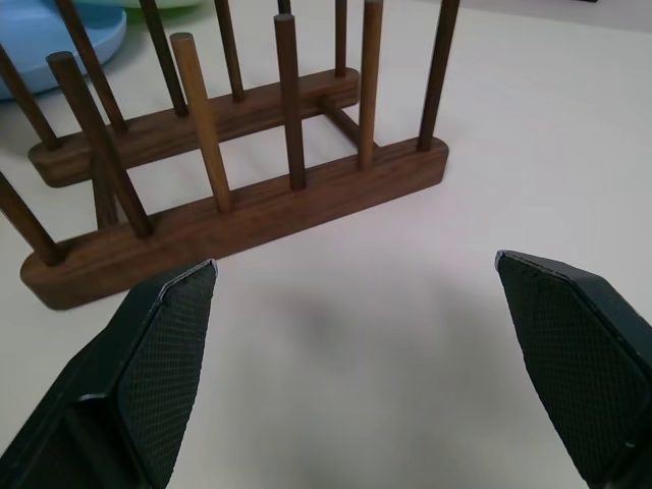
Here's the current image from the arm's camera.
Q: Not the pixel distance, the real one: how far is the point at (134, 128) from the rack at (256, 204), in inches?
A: Approx. 4.8 inches.
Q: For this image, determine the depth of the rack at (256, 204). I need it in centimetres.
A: Approx. 19.2 centimetres.
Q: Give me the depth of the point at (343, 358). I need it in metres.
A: Approx. 0.157 metres.
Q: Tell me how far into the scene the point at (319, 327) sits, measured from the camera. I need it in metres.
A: Approx. 0.171 metres.
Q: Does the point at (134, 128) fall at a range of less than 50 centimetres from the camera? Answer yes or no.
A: Yes.
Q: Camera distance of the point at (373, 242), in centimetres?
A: Approx. 20.7 centimetres.
